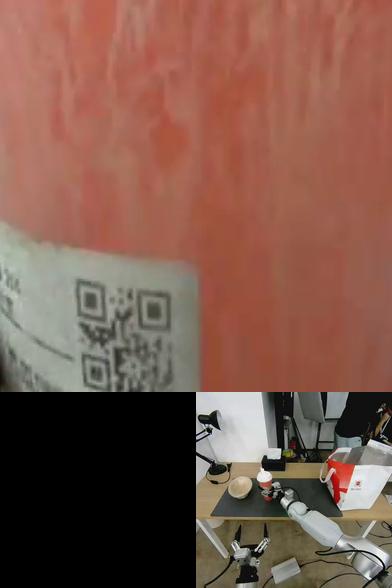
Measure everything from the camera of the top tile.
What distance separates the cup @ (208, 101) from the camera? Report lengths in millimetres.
58 millimetres
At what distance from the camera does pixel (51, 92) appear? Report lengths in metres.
0.061 metres
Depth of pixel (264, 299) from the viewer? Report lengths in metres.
0.065 metres
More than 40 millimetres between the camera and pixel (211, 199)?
yes
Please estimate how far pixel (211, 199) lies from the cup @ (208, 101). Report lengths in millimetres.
8 millimetres
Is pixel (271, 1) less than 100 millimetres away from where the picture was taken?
yes
